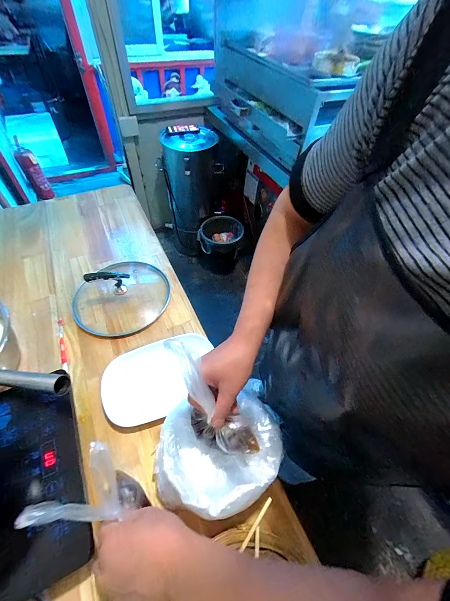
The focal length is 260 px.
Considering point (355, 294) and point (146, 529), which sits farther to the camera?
point (146, 529)

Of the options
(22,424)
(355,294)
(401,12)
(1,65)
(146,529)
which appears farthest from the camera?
(1,65)

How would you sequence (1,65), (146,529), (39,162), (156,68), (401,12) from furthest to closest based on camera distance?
(39,162) > (156,68) > (1,65) > (401,12) > (146,529)

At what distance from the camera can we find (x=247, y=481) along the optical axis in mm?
350

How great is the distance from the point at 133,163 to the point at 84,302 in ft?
3.669

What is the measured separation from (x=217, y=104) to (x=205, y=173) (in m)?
0.313

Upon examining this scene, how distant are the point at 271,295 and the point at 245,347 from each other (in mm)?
78

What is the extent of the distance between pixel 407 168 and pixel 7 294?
0.794 m

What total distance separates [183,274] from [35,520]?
63.38 inches

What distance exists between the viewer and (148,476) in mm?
431

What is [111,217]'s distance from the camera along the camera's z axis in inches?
33.33

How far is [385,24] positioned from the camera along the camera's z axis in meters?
0.813

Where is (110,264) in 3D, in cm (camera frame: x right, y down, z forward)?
(-32.0, -10.0, 73.0)

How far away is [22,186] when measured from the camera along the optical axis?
1.744m

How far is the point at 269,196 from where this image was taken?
1404mm

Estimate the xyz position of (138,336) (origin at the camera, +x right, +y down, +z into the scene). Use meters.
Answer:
(-0.199, 0.082, 0.597)

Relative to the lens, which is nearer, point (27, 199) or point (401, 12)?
point (401, 12)

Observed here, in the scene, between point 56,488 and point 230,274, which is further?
point 230,274

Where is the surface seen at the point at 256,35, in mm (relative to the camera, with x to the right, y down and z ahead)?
(117, -979, 963)

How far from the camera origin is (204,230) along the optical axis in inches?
62.59

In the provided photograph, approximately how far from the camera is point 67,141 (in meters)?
1.966

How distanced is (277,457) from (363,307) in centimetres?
26.8

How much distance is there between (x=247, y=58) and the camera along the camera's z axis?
3.074ft
